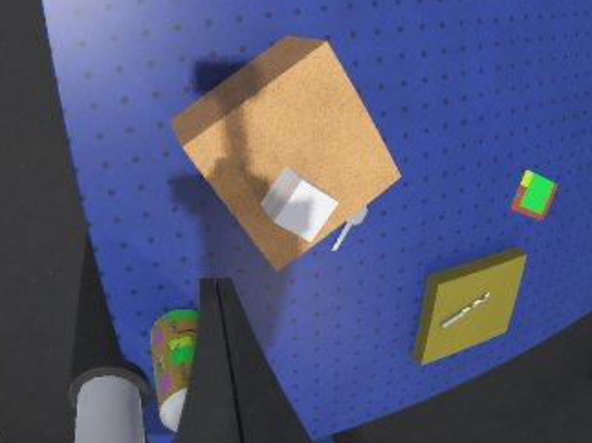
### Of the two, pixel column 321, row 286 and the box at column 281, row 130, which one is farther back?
pixel column 321, row 286

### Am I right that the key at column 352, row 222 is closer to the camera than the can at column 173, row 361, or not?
No.

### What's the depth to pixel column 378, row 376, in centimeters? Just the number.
62.8

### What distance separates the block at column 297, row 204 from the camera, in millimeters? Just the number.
328

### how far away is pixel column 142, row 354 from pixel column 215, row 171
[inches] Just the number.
10.2

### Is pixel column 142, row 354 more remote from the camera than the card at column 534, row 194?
No.

